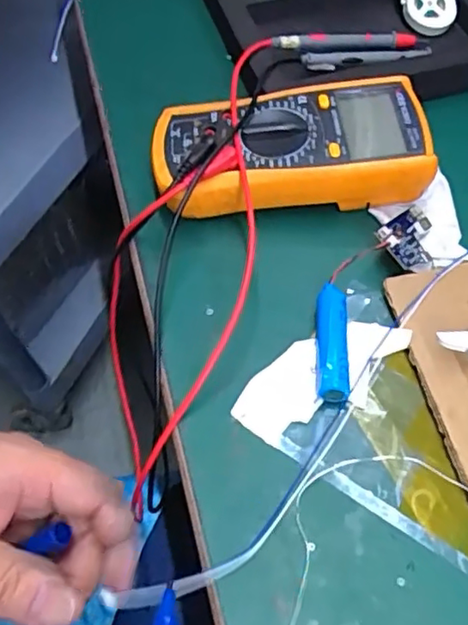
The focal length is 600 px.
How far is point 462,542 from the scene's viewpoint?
0.982 feet

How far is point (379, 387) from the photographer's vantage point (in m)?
0.34

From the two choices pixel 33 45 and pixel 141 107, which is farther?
pixel 33 45

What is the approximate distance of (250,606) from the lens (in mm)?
290

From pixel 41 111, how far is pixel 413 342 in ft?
2.17

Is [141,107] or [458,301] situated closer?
[458,301]

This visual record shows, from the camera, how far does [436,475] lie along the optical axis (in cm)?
31.0

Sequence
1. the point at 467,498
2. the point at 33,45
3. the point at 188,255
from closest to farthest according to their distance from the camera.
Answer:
the point at 467,498 → the point at 188,255 → the point at 33,45

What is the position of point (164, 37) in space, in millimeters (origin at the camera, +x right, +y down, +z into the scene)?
(-70, -286, 630)

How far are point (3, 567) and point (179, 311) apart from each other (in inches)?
6.76

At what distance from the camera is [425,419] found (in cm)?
33.2

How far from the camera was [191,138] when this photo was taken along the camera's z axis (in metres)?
0.40

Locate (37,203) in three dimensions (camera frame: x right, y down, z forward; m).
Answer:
(-0.239, -0.137, 0.781)

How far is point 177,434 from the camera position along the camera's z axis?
1.108 feet

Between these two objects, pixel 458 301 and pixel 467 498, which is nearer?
pixel 467 498

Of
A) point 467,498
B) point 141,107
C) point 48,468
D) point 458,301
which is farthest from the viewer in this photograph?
point 141,107

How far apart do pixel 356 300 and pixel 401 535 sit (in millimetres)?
138

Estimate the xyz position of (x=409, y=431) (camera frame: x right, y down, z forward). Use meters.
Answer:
(0.099, 0.066, 0.331)

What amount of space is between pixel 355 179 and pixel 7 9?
810 mm

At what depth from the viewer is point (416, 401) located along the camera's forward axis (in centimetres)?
33.7

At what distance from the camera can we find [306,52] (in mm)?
457

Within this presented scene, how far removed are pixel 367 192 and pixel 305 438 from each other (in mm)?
166

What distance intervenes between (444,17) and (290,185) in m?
0.24
